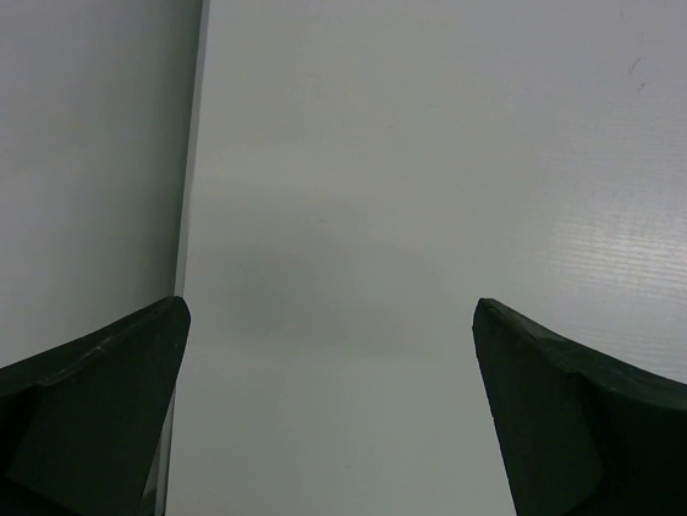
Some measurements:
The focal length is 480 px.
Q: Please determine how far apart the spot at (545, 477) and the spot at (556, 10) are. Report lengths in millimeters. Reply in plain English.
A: About 359 millimetres.
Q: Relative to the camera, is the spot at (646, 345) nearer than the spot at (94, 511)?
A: No.
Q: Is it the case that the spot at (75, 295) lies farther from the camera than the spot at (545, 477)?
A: Yes.
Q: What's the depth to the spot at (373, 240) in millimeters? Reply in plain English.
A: About 391 millimetres from the camera.
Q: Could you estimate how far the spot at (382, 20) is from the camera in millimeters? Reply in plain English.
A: The depth is 386 millimetres.
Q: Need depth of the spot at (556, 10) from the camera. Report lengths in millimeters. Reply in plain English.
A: 347 millimetres from the camera.
